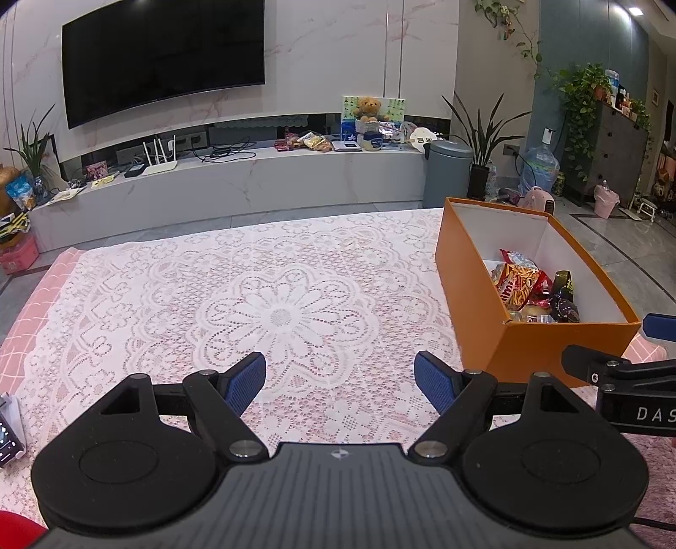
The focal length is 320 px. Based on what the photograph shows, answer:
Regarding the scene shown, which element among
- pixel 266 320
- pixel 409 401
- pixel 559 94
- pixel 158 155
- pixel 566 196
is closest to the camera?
pixel 409 401

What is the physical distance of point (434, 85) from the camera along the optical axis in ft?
5.33

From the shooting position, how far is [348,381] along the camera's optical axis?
33.8cm

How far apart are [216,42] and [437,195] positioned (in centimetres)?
144.0

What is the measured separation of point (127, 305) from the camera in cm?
42.4

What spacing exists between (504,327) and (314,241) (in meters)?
0.40

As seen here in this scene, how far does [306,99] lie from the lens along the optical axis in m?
1.54

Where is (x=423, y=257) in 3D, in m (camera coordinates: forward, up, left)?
(0.546, 0.042, -0.150)

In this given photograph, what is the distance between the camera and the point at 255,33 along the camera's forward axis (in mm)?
1173

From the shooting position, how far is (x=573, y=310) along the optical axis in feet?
1.18

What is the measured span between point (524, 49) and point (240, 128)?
204.1 cm

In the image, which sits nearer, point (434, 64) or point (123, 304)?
point (123, 304)

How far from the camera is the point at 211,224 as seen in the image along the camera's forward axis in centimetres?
155.0

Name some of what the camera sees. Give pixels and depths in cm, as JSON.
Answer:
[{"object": "grey bin", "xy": [446, 173], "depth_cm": 152.5}, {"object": "low TV shelf", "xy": [237, 178], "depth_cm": 148.2}]

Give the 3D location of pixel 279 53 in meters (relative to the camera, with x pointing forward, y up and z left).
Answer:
(1.336, 1.215, 0.322)

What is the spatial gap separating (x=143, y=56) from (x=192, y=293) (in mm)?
1536

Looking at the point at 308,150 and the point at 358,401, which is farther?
the point at 308,150

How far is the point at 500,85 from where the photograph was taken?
165.9 centimetres
